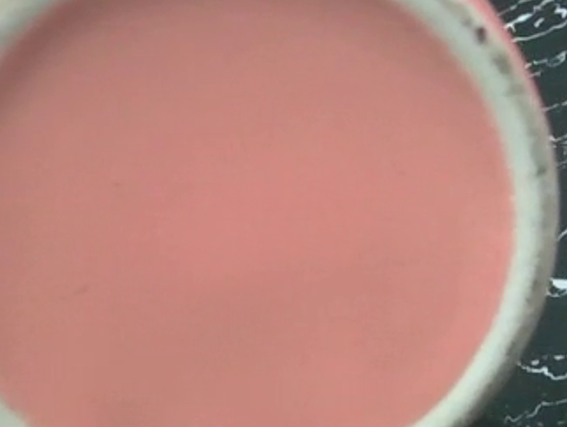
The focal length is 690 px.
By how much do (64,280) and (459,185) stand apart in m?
0.038

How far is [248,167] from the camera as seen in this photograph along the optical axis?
63 millimetres

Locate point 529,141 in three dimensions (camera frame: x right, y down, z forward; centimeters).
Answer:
(2.2, -0.6, 6.6)

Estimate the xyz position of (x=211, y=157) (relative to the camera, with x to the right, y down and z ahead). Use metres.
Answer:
(-0.007, -0.005, 0.062)

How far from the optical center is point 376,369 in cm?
7.1

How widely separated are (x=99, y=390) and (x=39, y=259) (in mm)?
14

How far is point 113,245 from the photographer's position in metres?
0.062

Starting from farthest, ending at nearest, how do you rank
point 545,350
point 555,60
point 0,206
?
point 555,60 → point 545,350 → point 0,206

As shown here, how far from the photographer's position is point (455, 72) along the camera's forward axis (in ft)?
0.207

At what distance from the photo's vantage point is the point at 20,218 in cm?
6.0

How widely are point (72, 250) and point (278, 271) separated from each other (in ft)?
0.064

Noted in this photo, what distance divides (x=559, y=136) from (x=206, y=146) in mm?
573

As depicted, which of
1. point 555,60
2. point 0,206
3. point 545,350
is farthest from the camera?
point 555,60

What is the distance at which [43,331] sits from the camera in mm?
63

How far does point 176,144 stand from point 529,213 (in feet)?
0.111

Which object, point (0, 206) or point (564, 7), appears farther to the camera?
point (564, 7)

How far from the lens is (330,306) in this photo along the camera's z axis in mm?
68

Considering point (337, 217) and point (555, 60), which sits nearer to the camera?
point (337, 217)

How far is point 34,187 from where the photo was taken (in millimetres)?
60

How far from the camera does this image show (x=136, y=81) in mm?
59

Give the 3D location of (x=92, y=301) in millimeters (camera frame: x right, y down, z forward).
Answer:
(-18, 8, 63)

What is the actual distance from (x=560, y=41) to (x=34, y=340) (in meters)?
0.669
